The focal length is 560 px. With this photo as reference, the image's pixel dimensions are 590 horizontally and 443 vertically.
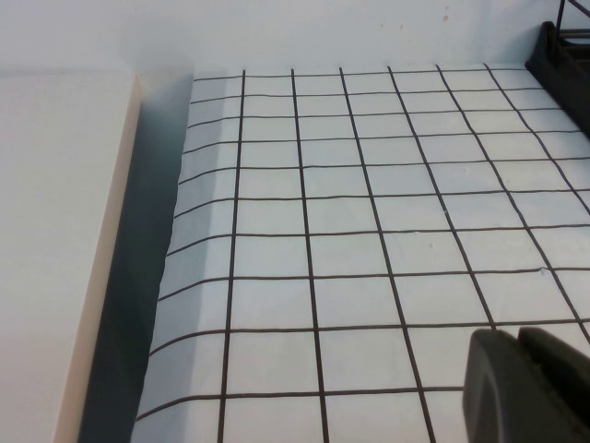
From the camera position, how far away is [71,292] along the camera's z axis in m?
0.351

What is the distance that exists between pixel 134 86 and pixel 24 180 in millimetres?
178

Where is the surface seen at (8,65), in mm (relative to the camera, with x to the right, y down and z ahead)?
(-289, -163, 568)

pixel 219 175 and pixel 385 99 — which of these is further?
pixel 385 99

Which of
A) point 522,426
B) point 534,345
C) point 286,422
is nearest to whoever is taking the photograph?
point 522,426

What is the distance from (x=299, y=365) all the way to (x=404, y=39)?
1.341 ft

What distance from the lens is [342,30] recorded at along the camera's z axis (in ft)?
1.925

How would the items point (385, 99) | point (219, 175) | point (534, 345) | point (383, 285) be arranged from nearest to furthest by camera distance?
1. point (534, 345)
2. point (383, 285)
3. point (219, 175)
4. point (385, 99)

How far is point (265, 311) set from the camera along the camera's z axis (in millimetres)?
356

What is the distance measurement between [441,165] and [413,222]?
0.276ft

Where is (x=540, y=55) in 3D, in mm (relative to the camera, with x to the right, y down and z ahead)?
(259, -182, 602)

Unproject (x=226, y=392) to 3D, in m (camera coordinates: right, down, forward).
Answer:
(-0.039, 0.092, 0.313)

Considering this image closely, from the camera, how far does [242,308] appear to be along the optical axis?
0.358 metres

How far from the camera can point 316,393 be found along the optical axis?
314 millimetres

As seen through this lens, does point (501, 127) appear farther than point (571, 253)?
Yes

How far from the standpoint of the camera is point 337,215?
429mm

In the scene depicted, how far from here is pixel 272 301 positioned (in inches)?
14.29

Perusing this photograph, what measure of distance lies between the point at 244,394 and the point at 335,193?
192mm

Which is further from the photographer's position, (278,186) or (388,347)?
(278,186)

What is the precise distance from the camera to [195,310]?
357 mm

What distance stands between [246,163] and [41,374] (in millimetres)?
235

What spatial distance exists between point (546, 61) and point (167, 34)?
392 millimetres

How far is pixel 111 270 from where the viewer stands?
0.395 m
